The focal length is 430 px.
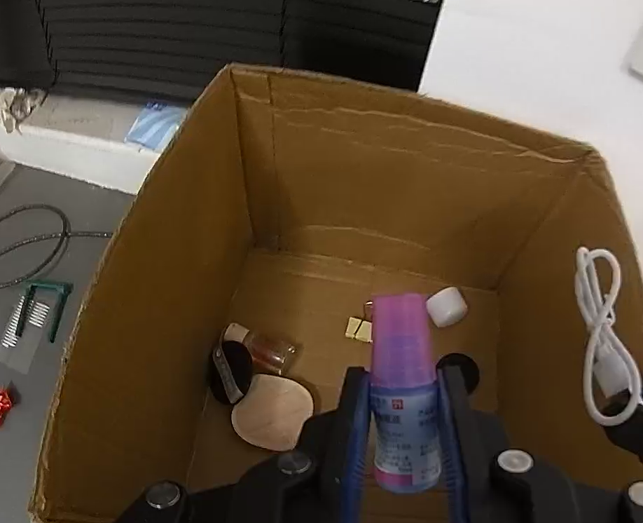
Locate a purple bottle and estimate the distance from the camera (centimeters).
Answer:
(399, 365), 10.2 centimeters

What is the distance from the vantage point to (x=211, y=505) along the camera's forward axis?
0.248 feet

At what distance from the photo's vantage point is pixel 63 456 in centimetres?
14.2

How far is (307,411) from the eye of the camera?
1.047ft

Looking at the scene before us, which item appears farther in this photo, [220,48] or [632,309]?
[220,48]

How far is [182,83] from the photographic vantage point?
36.5cm

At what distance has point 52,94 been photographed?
447 mm

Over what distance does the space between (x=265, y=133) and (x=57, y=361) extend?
0.293 meters

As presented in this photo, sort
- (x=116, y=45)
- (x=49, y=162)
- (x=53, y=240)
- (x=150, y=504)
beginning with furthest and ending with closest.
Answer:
(x=49, y=162)
(x=53, y=240)
(x=116, y=45)
(x=150, y=504)

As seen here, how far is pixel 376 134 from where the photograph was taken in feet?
0.937

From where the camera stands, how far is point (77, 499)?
0.146 metres

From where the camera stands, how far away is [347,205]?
1.170ft

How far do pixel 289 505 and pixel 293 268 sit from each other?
13.18 inches

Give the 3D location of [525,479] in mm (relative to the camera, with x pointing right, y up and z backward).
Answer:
(36, -41, -65)

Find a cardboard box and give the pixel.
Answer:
[197, 196]

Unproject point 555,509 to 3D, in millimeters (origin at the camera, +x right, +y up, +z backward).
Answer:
(38, -43, -57)

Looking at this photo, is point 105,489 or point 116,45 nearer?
point 105,489

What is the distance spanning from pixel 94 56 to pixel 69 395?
1.168 feet

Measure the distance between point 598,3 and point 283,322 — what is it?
0.337 meters
